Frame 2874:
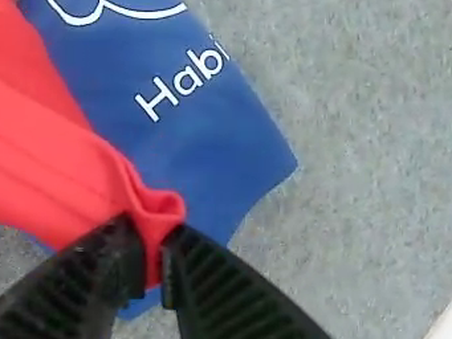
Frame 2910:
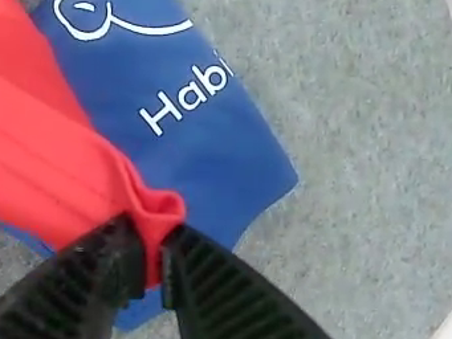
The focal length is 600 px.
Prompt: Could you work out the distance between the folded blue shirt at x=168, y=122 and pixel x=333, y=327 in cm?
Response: Looks like 22.5 centimeters.

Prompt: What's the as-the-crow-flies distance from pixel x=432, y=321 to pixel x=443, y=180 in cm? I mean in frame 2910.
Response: They're about 12.5 centimeters apart.

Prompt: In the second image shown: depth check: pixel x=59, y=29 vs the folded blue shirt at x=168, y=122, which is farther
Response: The folded blue shirt at x=168, y=122, by depth.

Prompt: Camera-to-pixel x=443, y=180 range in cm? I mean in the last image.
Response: It's roughly 48.6 centimeters from the lens.

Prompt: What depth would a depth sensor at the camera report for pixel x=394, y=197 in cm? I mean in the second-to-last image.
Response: Somewhere near 45.7 centimeters.

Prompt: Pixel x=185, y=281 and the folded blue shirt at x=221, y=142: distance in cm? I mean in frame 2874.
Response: Just about 21.2 centimeters.

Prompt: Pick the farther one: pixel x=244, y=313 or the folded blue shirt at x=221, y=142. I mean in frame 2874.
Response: My answer is the folded blue shirt at x=221, y=142.

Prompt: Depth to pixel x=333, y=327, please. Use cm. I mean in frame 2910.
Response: It's 45.1 centimeters away.

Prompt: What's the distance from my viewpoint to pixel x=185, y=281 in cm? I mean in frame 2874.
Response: Maybe 11.6 centimeters.

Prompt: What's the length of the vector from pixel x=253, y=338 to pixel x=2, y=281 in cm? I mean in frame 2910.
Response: It's about 23.4 centimeters.

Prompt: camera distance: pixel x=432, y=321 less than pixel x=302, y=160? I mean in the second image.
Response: No.

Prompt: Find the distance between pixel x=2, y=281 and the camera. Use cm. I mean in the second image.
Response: That's 29.9 centimeters.

